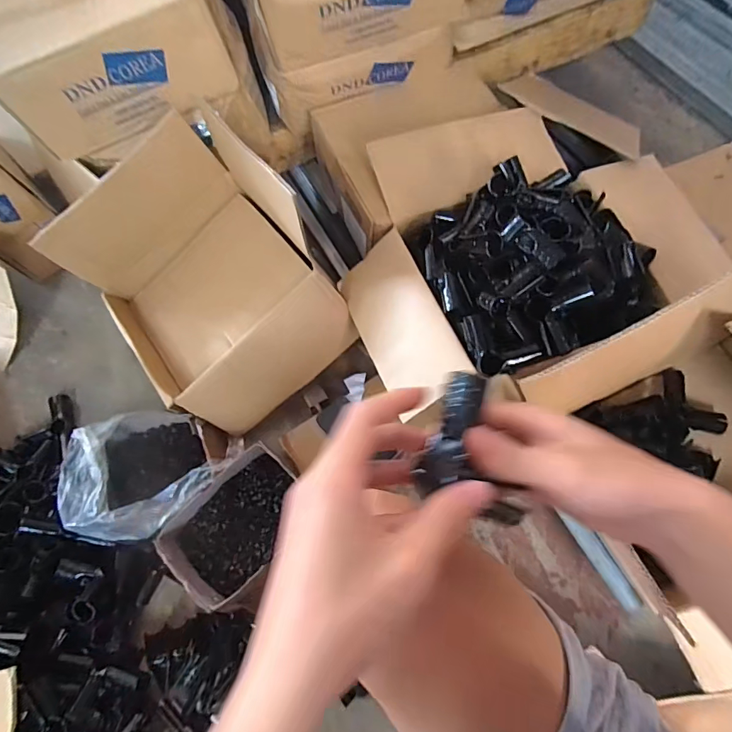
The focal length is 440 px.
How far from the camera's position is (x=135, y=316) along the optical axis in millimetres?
775

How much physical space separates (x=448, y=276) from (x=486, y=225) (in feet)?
0.273

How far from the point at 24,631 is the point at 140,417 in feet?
1.088

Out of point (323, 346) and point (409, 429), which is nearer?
point (409, 429)

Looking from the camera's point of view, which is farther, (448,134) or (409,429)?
(448,134)

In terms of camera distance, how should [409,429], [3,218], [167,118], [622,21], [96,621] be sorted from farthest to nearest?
[622,21] → [3,218] → [167,118] → [96,621] → [409,429]

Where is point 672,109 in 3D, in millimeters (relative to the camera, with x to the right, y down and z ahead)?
(752, -630, 1078)

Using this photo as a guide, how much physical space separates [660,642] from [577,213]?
2.082ft

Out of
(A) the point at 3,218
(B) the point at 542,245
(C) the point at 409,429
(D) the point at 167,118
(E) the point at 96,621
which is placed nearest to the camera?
(C) the point at 409,429

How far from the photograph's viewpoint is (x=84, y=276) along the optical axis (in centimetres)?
74.7

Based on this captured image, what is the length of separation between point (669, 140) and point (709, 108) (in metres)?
0.115

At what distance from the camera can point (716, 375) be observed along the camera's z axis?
695mm

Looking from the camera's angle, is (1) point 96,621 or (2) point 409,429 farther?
(1) point 96,621

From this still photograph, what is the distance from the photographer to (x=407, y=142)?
2.303 feet

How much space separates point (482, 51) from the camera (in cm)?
87.9

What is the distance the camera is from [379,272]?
2.229 feet

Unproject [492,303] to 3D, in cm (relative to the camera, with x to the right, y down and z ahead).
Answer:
(15.7, -7.8, 54.6)

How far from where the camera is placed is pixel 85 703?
0.589 m

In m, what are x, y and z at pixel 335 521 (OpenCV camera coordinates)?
(-0.014, 0.073, 0.205)

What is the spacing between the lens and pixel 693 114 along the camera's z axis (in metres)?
1.057

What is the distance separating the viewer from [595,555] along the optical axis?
2.051 feet

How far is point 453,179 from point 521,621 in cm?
60.6

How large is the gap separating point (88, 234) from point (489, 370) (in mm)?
648
